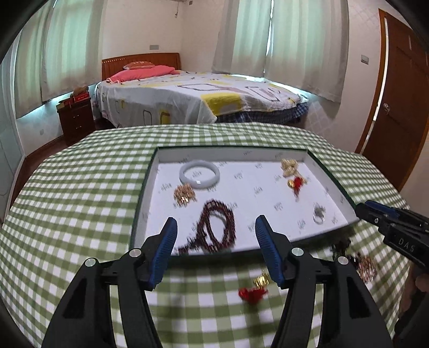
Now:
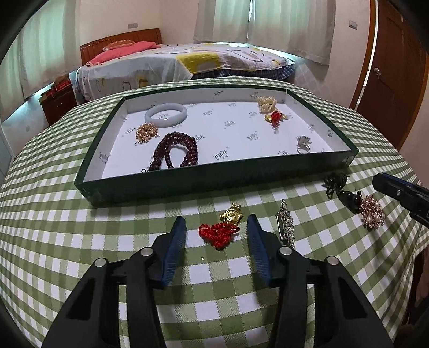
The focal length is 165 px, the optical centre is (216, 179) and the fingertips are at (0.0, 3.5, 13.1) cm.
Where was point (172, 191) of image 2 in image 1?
[215, 260]
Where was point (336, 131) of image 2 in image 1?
[347, 197]
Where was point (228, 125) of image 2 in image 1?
[257, 192]
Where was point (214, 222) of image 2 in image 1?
[250, 286]
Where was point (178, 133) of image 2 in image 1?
[216, 202]
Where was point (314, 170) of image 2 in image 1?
[325, 237]
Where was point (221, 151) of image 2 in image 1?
[253, 222]
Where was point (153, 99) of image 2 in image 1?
[186, 153]
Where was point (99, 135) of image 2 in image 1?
[141, 194]
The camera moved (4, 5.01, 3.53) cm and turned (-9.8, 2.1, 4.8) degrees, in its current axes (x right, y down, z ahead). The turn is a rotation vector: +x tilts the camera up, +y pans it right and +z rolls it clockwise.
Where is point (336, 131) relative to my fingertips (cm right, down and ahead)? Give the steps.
In image 1: (347, 197)
Lens distortion: too large to triangulate
Depth by eye ≈ 19.9 cm
Right of the camera ≈ 18.7 cm
Down from the camera ≈ -7.5 cm
From the fingertips = (right, down, depth) − fingertips = (18.7, -7.5, 19.9) − (0.0, 3.5, 13.1) = (18.7, -11.0, 6.8) cm
Between the fingers? no
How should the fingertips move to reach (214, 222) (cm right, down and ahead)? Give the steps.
In image 1: (250, 286)
Lens distortion: too large to triangulate
Depth by eye ≈ 13.3 cm
Right of the camera = (x − centre x) × depth ÷ focal length = (214 − 216) × 13.3 ÷ 165 = -0.2 cm
Down from the camera = (y − centre y) × depth ÷ focal length = (222 − 179) × 13.3 ÷ 165 = 3.5 cm
From the fingertips = (right, down, depth) − fingertips = (-0.2, 3.5, 13.3) − (0.0, 3.5, 13.1) = (-0.2, 0.0, 0.2) cm
Between the fingers? yes
